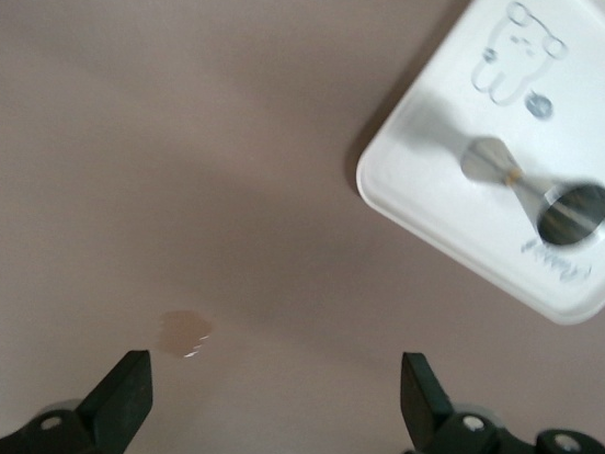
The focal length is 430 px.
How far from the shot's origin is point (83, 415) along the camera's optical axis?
11.6 centimetres

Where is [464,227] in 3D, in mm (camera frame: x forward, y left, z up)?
(388, -148, 0)

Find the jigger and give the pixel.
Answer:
(536, 185)

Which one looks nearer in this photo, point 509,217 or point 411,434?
point 411,434

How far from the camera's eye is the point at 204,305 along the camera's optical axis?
0.400 m

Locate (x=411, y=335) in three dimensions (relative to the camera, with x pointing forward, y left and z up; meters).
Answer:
(0.442, -0.113, -0.112)

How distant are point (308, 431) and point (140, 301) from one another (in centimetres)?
25.0

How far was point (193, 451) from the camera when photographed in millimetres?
487

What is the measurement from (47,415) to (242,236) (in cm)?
26.6

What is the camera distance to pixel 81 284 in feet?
1.233

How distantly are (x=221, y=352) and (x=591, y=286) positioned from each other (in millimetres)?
384

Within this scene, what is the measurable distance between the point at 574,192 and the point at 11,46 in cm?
37.9

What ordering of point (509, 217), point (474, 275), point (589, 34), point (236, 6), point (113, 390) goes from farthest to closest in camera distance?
1. point (474, 275)
2. point (509, 217)
3. point (589, 34)
4. point (236, 6)
5. point (113, 390)

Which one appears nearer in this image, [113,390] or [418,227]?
[113,390]

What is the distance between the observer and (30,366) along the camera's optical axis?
0.411 m

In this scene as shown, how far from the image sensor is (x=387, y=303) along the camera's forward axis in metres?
0.420

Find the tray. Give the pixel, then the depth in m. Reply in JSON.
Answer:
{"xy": [442, 159], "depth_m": 0.355}

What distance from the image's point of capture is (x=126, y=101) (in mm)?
311

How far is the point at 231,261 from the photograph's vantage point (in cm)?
38.1
